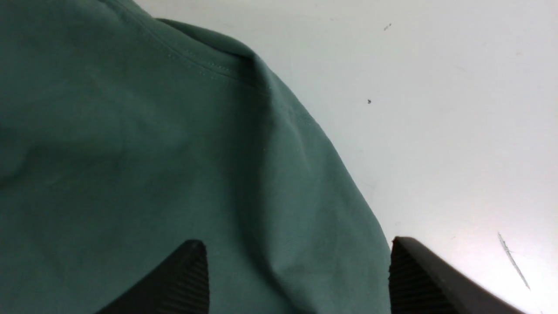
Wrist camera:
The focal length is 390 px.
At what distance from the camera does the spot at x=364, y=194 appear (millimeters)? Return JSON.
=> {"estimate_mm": 249}
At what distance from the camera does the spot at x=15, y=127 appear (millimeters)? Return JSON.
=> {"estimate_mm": 222}
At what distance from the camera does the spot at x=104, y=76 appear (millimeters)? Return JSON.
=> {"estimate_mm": 233}
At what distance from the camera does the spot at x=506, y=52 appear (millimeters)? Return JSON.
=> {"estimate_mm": 269}
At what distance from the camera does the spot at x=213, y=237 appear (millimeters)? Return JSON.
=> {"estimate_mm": 231}
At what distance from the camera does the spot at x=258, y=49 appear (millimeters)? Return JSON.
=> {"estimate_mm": 249}
